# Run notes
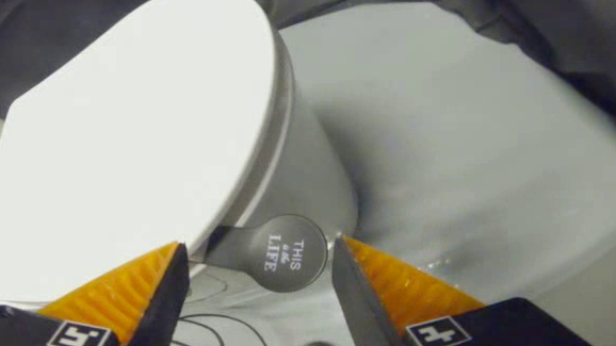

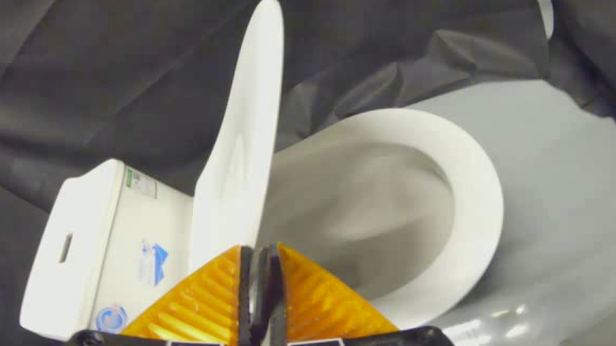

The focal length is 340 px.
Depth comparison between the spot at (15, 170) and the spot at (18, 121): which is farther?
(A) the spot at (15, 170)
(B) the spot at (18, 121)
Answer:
A
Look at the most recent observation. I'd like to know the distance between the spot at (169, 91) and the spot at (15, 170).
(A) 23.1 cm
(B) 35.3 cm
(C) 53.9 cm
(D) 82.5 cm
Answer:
D
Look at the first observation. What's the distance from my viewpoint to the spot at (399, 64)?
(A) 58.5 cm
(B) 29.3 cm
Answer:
A
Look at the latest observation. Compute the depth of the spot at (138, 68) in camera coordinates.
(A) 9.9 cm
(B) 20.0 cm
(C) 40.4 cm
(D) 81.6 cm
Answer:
D
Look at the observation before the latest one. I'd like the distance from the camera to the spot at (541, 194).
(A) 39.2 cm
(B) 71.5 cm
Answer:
A
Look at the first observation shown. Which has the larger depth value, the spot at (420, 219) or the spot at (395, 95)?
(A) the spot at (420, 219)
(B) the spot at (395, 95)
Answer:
B
